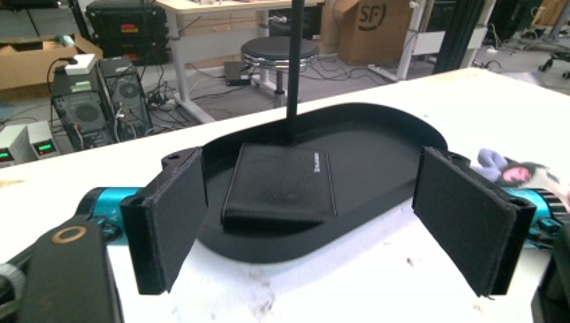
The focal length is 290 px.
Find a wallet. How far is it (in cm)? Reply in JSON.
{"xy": [282, 182], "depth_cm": 27.8}
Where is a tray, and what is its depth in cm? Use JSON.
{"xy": [383, 155], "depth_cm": 34.9}
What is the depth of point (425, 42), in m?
1.993
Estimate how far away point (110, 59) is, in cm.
148.3
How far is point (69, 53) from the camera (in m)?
1.740
